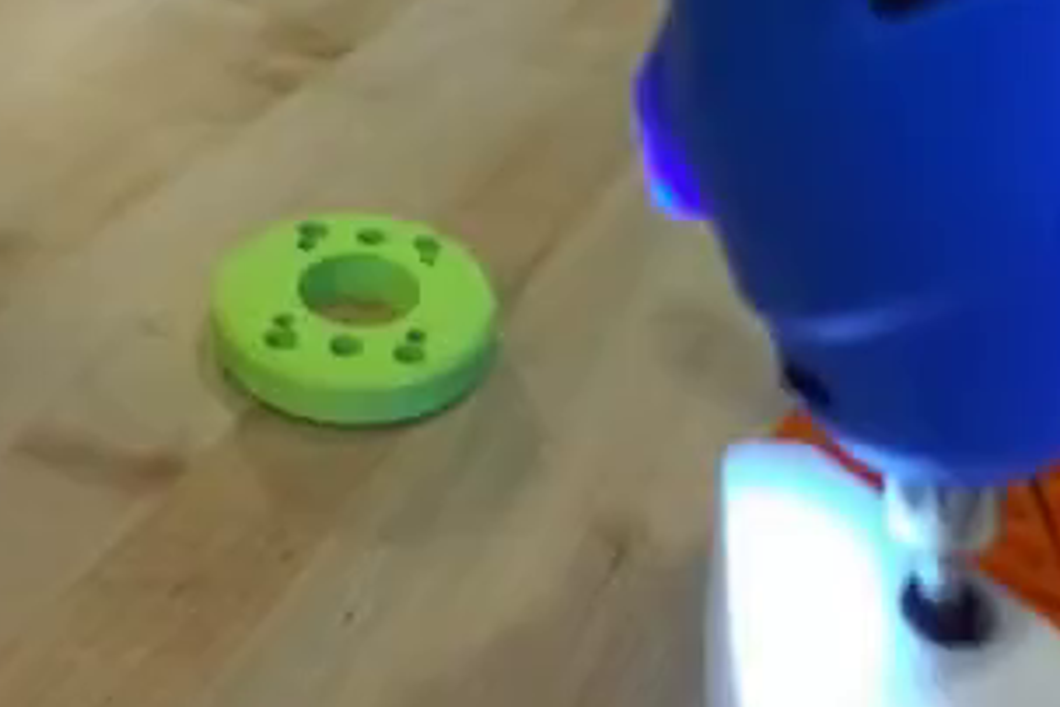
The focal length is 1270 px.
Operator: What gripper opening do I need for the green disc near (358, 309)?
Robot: approx. 8.4 cm
